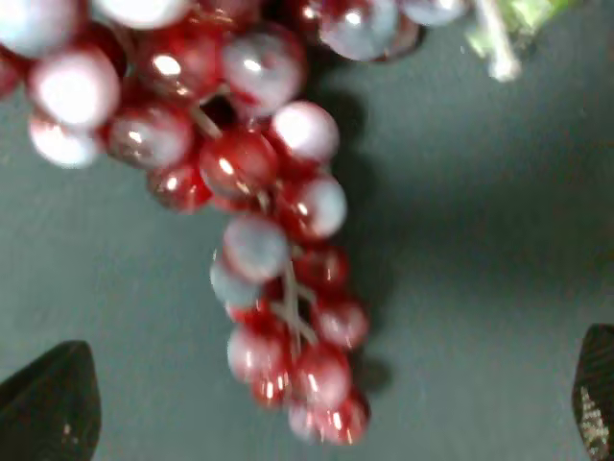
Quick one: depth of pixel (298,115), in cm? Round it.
15 cm or so.
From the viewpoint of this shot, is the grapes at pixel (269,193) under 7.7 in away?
Yes
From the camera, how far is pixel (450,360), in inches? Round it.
Estimated at 8 in.
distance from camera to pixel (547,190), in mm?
It's roughly 182 mm from the lens.
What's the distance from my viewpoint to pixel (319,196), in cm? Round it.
Estimated at 15 cm.
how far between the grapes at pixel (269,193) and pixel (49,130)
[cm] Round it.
Approximately 5 cm.
